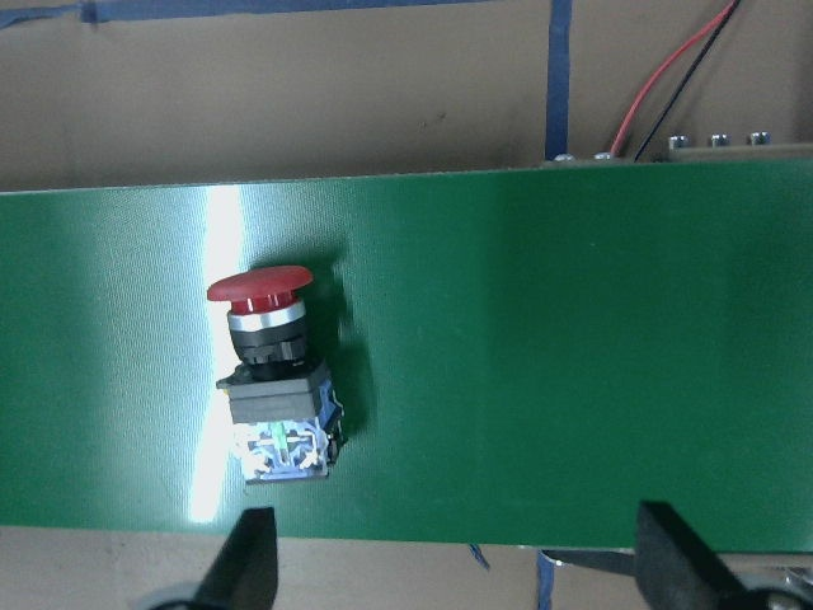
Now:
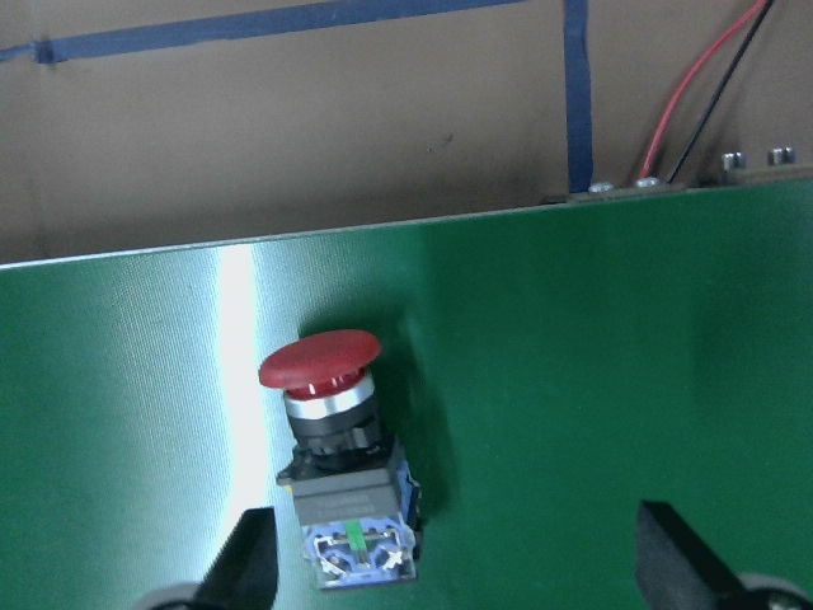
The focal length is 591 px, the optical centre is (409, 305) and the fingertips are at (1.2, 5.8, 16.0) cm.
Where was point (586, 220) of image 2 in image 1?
[536, 184]
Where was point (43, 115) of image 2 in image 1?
[83, 68]
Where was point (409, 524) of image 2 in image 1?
[326, 430]
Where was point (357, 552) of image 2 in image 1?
[280, 451]
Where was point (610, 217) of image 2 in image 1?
[560, 183]
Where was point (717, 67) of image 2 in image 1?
[679, 69]
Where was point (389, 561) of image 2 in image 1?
[305, 460]
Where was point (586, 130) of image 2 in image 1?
[563, 117]
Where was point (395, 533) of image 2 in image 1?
[312, 435]
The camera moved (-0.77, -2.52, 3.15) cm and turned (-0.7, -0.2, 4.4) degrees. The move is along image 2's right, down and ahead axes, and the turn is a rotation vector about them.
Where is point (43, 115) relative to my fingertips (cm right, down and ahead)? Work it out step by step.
Match in image 1: (83, 68)
Lens distortion: small
With the camera's turn undone = (83, 68) rotated by (0.7, 0.2, -4.4) degrees = (67, 86)
Disparity in y = 86 - 115 = -29 px
Pixels from centre = 86 - 305 = -219 px
Depth = (focal length * move down - pixels from centre * move ahead) / disparity = (591 * (-2.52) - (-219) * 3.15) / (-29) = (-1489.32 - (-689.85)) / (-29) = -799.47 / (-29) = 27.6 cm
Right of the camera = (x - centre x) * depth / focal length = (43 - 409) * 27.6 / 591 = -17.1 cm
Down from the camera = (y - centre y) * depth / focal length = (115 - 305) * 27.6 / 591 = -8.9 cm
Offset = (right, down, depth) - fingertips = (-17.1, -8.9, 27.6) - (1.2, 5.8, 16.0) = (-18.3, -14.7, 11.6) cm
Is that point where the fingertips would close? no
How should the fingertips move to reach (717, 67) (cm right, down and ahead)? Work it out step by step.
Match in image 1: (679, 69)
Lens distortion: small
With the camera's turn undone = (679, 69) rotated by (0.7, 0.2, -4.4) degrees = (664, 40)
Disparity in x = 664 - 717 = -53 px
Pixels from centre = 664 - 409 = 255 px
Depth = (focal length * move right - pixels from centre * move ahead) / disparity = (591 * (-0.77) - 255 * 3.15) / (-53) = (-455.07 - 803.25) / (-53) = -1258.32 / (-53) = 23.7 cm
Right of the camera = (x - centre x) * depth / focal length = (717 - 409) * 23.7 / 591 = 12.4 cm
Down from the camera = (y - centre y) * depth / focal length = (67 - 305) * 23.7 / 591 = -9.5 cm
Offset = (right, down, depth) - fingertips = (12.4, -9.5, 23.7) - (1.2, 5.8, 16.0) = (11.2, -15.3, 7.7) cm
Is that point where the fingertips would close? no
